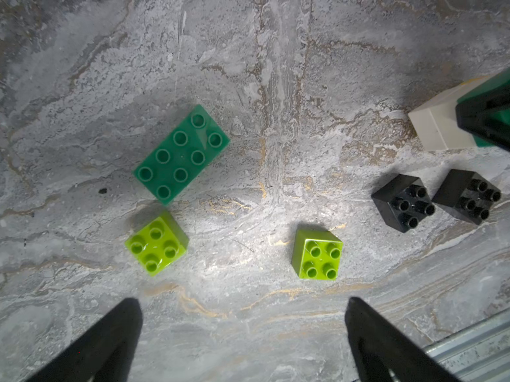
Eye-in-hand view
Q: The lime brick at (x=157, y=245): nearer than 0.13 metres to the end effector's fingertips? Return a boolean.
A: True
